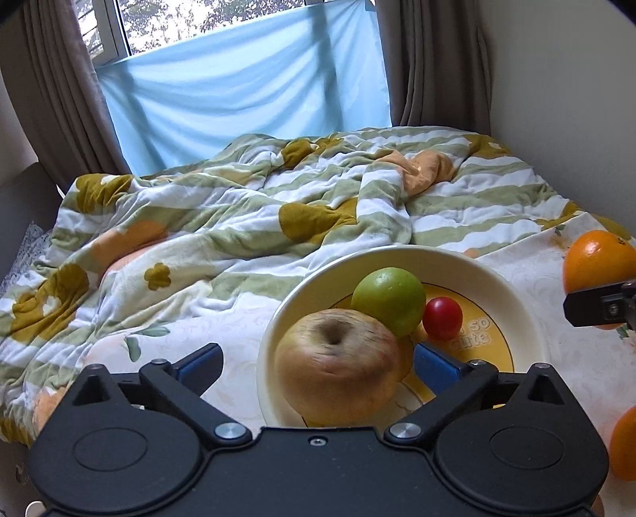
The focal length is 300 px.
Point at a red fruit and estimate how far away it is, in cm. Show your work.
Position in the image: (442, 318)
Endpoints: (442, 296), (442, 341)
Apparent size = 341 - 296 = 45 px
True size: about 3.1 cm
Depth = focal length * true size / apparent size = 300 * 3.1 / 45 = 20.7 cm
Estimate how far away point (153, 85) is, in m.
0.977
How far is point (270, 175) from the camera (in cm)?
89.3
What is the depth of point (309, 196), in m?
0.746
